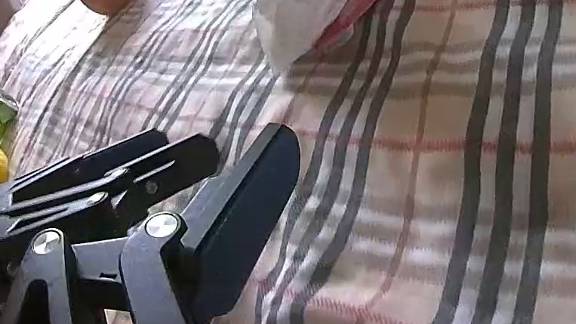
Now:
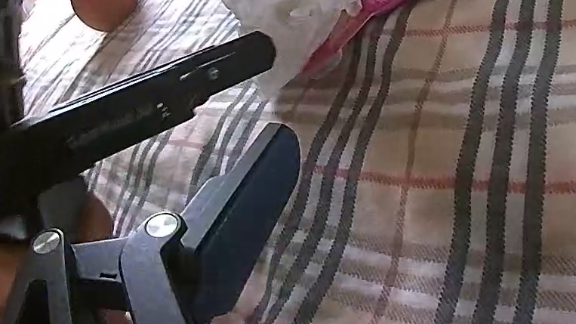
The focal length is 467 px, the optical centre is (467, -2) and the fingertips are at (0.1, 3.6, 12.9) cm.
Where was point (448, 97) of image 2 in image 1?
[457, 67]
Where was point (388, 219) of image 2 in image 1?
[400, 182]
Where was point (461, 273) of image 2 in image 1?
[471, 230]
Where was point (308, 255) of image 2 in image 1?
[322, 219]
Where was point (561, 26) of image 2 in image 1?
[562, 3]
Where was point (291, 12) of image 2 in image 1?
out of view
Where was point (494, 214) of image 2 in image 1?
[502, 175]
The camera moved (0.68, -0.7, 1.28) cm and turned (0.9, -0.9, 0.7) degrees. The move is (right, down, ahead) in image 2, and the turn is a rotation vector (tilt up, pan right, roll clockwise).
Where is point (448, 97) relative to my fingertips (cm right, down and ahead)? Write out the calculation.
In image 1: (457, 67)
Lens distortion: small
Without the rotation = (457, 67) rotated by (-0.9, 0.9, -0.7) degrees = (465, 75)
Shift in y = 75 - 97 = -22 px
Pixels from centre = 75 - (-2) = 77 px
Depth = (focal length · move down - pixels from centre · move ahead) / shift = (467 · (-0.7) - 77 · 1.28) / (-22) = (-326.9 - 98.56) / (-22) = -425.46 / (-22) = 19.3 cm
Right of the camera = (x - centre x) · depth / focal length = (448 - 467) · 19.3 / 467 = -0.8 cm
Down from the camera = (y - centre y) · depth / focal length = (97 - (-2)) · 19.3 / 467 = 4.1 cm
From the fingertips = (right, down, depth) - fingertips = (-0.8, 4.1, 19.3) - (0.1, 3.6, 12.9) = (-0.9, 0.5, 6.4) cm
Between the fingers? no
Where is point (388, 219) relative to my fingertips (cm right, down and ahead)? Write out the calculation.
In image 1: (400, 182)
Lens distortion: too large to triangulate
Estimated depth ≈ 15.5 cm
Right of the camera ≈ -2.9 cm
Down from the camera ≈ 8.0 cm
From the fingertips = (right, down, depth) - fingertips = (-2.9, 8.0, 15.5) - (0.1, 3.6, 12.9) = (-3.0, 4.4, 2.6) cm
Between the fingers? no
